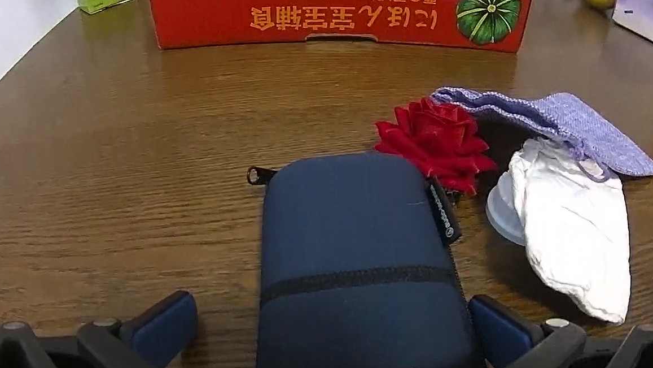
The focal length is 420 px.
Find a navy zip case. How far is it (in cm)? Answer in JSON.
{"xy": [356, 259], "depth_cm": 13.9}
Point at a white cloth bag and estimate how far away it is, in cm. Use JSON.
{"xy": [570, 230], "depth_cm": 15.0}
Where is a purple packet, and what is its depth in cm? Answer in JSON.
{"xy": [647, 7], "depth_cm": 41.8}
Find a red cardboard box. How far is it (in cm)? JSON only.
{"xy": [334, 9], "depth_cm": 31.7}
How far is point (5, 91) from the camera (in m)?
0.308
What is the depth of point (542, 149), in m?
0.177
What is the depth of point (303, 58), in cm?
31.7
